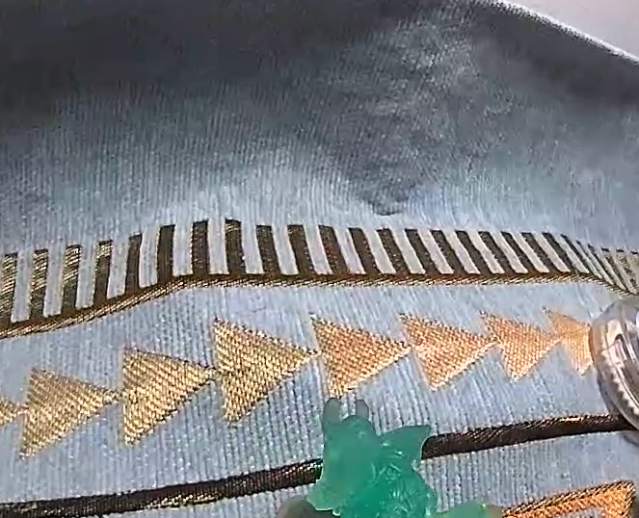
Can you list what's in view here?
A pale blue-grey fabric with gold and dark patterns, a translucent green object, and part of a clear object at the right edge.

Which object lies further away from the lens, the surface at column 450, row 364 or the point located at column 163, row 158? Answer in a sentence.
I think the point located at column 163, row 158.

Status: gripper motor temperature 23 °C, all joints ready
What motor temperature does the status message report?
23 °C

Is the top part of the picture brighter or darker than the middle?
Mostly darker, in shadow

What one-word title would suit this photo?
Textile

So is the surface at column 320, row 71 further from the camera than 0.084 metres, would you say?
Yep.

how far away is the surface at column 5, row 196 from the surface at column 450, row 364
(in m) Tell me briefly.
Looks like 0.145 metres.

How far would I have to move to get from the point located at column 163, row 158 to the surface at column 209, row 159 in a straight line, in m? Tell me briefly.
Just about 0.015 metres.

